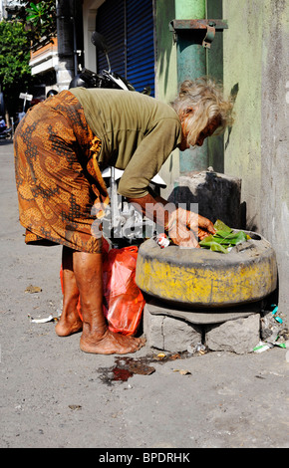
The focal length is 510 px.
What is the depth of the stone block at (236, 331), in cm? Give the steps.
Opposite edges: (205, 344), (260, 329)
Real size: about 34.2 cm
Apparent size = sqrt((260 - 205)^2 + (344 - 329)^2) = 57 px
Distance from the camera = focal length * real size / apparent size = 510 * 34.2 / 57 = 306.0 cm
